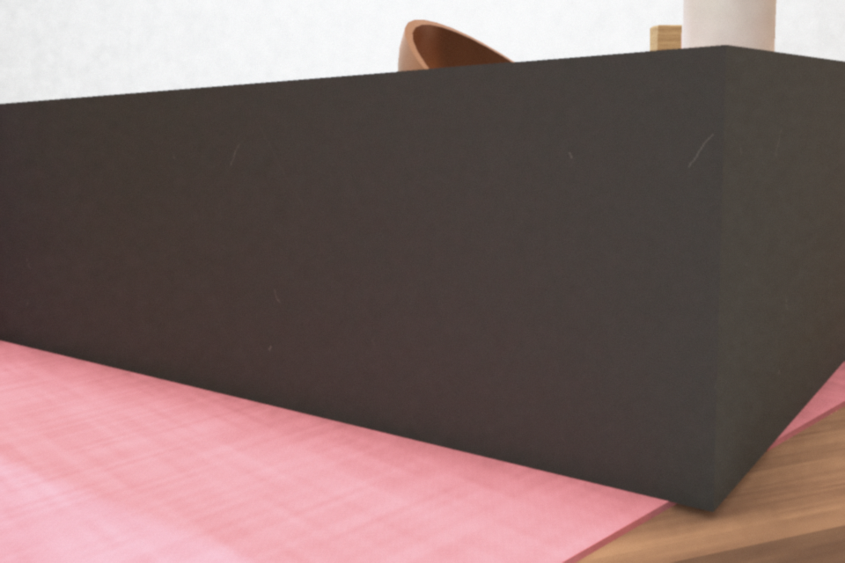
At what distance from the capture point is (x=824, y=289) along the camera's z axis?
0.196 meters

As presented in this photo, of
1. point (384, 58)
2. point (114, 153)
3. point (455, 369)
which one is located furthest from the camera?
point (384, 58)

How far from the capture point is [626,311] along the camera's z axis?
0.145 metres

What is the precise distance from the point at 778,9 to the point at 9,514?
12.192 ft

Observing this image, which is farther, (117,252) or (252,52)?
(252,52)

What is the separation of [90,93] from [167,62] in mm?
443

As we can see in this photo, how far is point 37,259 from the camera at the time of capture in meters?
0.257

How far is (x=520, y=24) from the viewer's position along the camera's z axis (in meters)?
3.613

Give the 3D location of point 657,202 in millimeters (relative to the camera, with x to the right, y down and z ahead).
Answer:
(38, -13, 139)

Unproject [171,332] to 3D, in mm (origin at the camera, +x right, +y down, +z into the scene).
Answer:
(-65, 13, 223)

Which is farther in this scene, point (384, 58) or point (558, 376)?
point (384, 58)

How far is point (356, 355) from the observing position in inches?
7.28

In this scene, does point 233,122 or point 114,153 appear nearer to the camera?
point 233,122

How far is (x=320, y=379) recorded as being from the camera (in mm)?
193

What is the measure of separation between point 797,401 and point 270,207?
0.401 feet

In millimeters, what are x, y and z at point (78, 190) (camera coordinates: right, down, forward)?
(-95, -25, 238)

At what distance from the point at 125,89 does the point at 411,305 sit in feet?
13.987

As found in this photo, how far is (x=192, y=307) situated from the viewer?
0.216m

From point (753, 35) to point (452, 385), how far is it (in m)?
0.289

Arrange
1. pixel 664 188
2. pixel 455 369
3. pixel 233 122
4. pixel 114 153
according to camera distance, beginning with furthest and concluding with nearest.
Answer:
pixel 114 153, pixel 233 122, pixel 455 369, pixel 664 188

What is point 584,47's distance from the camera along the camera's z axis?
3.572 metres

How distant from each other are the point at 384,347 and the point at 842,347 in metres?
0.122

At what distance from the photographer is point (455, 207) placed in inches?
6.40
